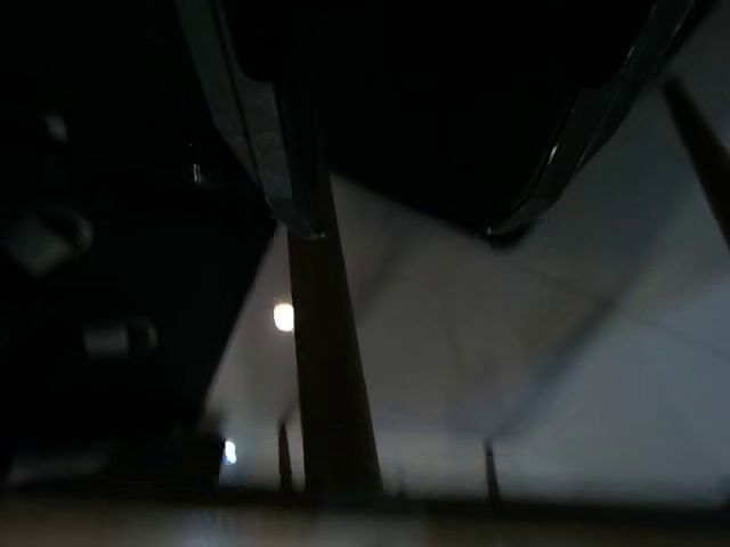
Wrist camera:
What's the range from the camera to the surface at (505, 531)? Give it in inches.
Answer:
approximately 6.5 in
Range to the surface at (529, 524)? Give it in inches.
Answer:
approximately 6.7 in
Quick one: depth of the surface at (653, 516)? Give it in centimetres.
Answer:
approximately 17.9 cm
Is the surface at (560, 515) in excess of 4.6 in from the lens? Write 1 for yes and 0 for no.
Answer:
1
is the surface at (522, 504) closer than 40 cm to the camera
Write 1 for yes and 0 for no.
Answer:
1
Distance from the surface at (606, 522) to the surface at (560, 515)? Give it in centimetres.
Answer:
approximately 1.8 cm
